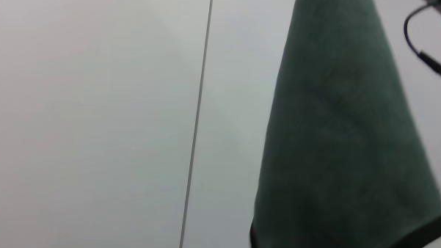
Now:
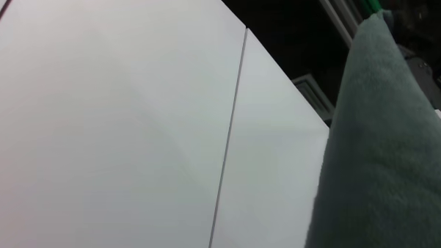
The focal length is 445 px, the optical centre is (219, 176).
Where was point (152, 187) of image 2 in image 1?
[134, 53]
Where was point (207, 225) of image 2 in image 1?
[194, 94]
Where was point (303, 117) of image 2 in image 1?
out of view
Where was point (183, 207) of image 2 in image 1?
[168, 75]
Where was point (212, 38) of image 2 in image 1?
out of view
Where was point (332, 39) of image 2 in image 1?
out of view
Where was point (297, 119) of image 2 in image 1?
out of view
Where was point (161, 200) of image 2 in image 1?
[144, 68]
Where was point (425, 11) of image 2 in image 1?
out of view
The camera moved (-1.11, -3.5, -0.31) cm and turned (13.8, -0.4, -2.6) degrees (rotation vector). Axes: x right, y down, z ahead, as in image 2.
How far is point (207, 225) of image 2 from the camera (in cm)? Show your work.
Match in image 1: (194, 94)
Lens distortion: small
Corrected for the turn = (194, 94) rotated by (-13.8, 0.4, 2.6) degrees = (199, 201)
Parallax in y = 201 - 225 = -24 px
Pixels from centre = 201 - 176 = 25 px
Depth = (focal length * move down - pixels from centre * move ahead) / parallax = (445 * (-3.5) - 25 * (-0.31)) / (-24) = (-1557.5 - (-7.75)) / (-24) = -1549.75 / (-24) = 64.6 cm
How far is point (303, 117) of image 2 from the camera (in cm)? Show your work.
Match in image 1: out of view, so can't triangulate
Estimated depth ~ 103.3 cm
